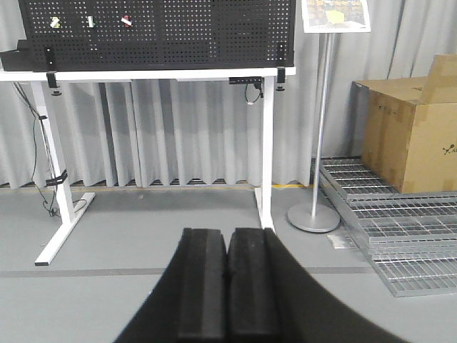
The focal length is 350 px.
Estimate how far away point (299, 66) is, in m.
2.027
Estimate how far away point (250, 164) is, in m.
2.263
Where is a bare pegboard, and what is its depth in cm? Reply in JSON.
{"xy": [91, 35], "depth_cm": 131.4}
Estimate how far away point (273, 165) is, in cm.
229.6
